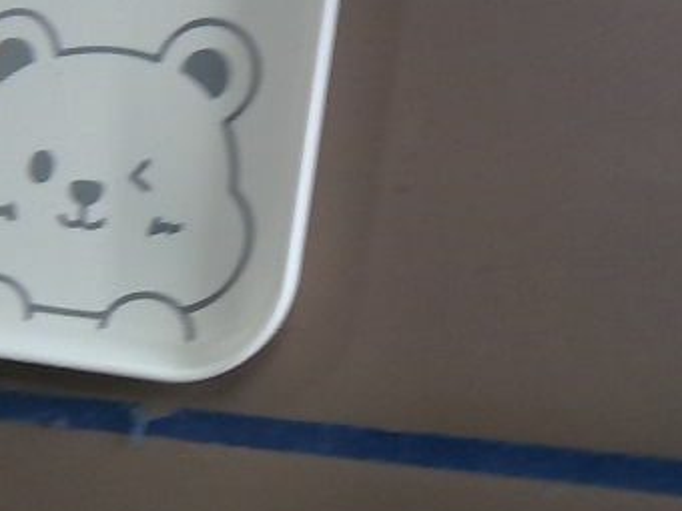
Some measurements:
Q1. If I'm looking through this camera, how far away is the spot at x=434, y=423? Measure in millimetres.
A1. 274

Q2. How far away from the viewer does the spot at x=630, y=255 sit? Measure in millimetres.
A2. 270

Q3. What is the Euclidean distance between the spot at x=370, y=329 and the spot at x=434, y=423? Measure in millimetres.
A3. 34

Q4. Find the distance between the spot at x=370, y=329 and the camera. Measure in millimetres.
A4. 280

Q5. what is distance between the spot at x=630, y=255 and the spot at x=167, y=247
Measure in millimetres.
A5. 141

Q6. Report the depth value at the spot at x=446, y=119. Measure in millimetres.
A6. 283

Q7. Depth of the spot at x=71, y=465 from the viewer? Measure in millimetres.
A7. 291

Q8. Could you check if the spot at x=255, y=293 is closer to the camera than 200 mm? Reply YES or NO.
A8. NO

